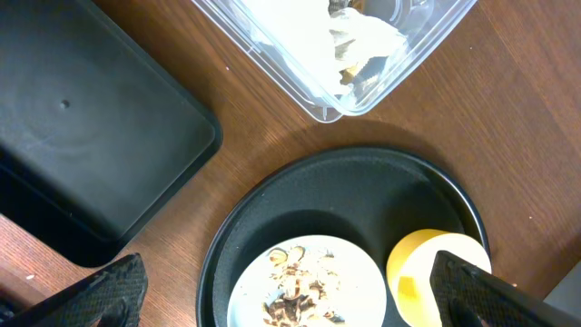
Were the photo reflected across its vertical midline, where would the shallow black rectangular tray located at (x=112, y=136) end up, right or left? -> right
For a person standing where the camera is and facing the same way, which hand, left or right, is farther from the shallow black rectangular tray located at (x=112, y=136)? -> right
